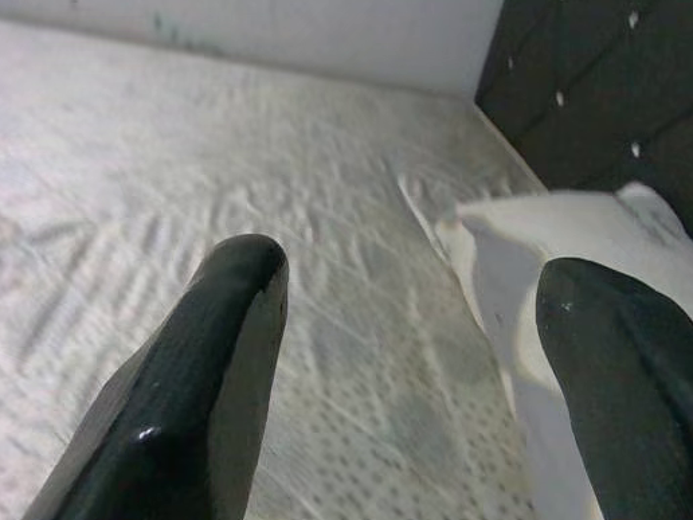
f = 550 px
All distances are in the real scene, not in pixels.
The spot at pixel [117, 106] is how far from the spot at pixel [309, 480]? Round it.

81 centimeters

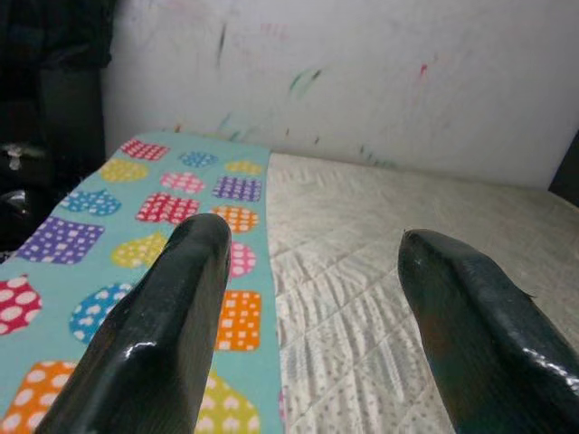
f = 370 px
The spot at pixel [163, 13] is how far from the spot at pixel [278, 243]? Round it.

90 centimeters

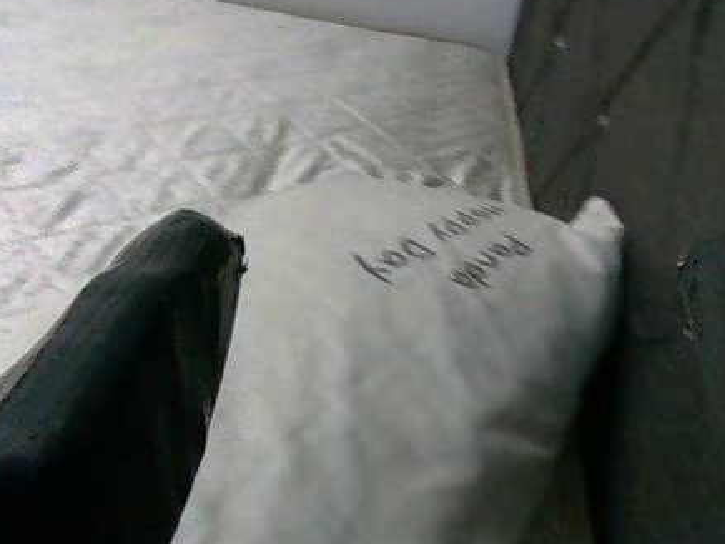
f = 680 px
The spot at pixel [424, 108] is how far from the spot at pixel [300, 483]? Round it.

78 centimeters

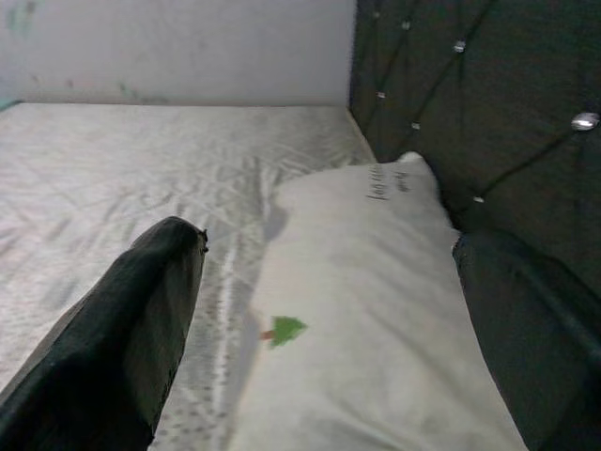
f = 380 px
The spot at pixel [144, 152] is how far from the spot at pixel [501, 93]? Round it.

90 centimeters

